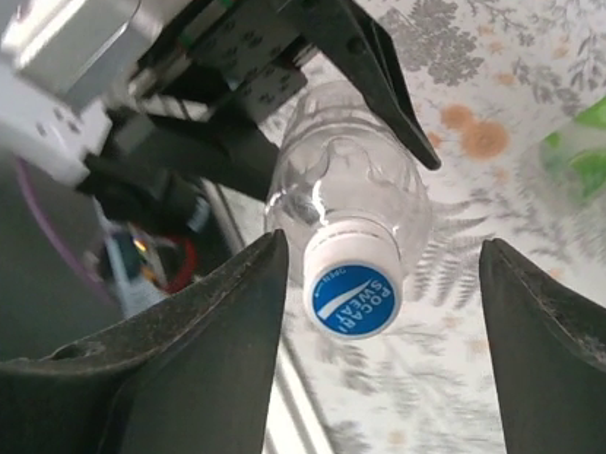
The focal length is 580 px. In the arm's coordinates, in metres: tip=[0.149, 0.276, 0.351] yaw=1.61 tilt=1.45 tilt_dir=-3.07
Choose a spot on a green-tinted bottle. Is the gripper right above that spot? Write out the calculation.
Green-tinted bottle: at (595, 152)
Where the gripper would land: (404, 283)
Gap right in the image ≈ 0.101 m
Gap up in the image ≈ 0.204 m
Image right, in the arm's axes = (cos(yaw), sin(yaw)) = (cos(1.61), sin(1.61)) = (-0.039, 0.999)
Image up, in the arm's axes = (-sin(yaw), cos(yaw)) = (-0.999, -0.039)
Move = gap right × image right + gap up × image up = 0.101 × (-0.039, 0.999) + 0.204 × (-0.999, -0.039) = (-0.208, 0.093) m
New position = tip + move = (0.149, 0.276) + (-0.208, 0.093) = (-0.059, 0.369) m
Distance to move = √((-0.208)² + 0.093²) = 0.228 m
Lined up (within 0.02 m)? 0.228 ≥ 0.02, so no
